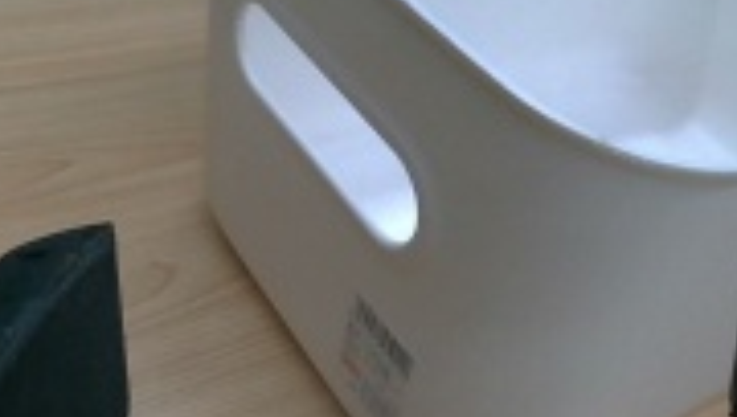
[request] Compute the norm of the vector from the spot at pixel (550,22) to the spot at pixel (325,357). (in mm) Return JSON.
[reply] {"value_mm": 209}
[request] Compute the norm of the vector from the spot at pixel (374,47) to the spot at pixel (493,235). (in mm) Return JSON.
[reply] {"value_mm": 48}
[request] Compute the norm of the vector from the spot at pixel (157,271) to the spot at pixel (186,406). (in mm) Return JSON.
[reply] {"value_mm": 55}
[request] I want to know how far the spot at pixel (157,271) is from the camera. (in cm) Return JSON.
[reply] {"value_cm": 30.6}
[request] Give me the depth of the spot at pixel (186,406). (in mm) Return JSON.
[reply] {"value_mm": 271}
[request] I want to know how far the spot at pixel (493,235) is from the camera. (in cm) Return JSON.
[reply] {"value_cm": 18.2}
